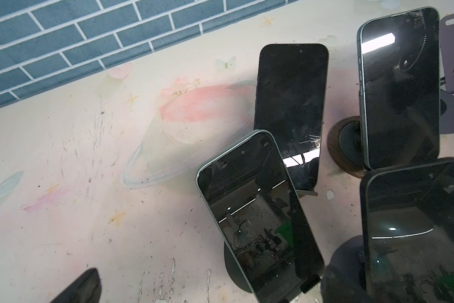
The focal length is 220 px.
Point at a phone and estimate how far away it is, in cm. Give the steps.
Position in the image: (245, 184)
Edges: (226, 244), (301, 206)
Span in the image = sqrt((301 - 226)^2 + (244 - 206)^2) = 84 px
Actual span: about 7.1 cm
Distance from the camera = focal length * actual span / span in the image = 220 * 7.1 / 84 = 18.6 cm
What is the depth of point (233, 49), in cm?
46.2
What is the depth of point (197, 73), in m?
0.443
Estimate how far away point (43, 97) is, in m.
0.494
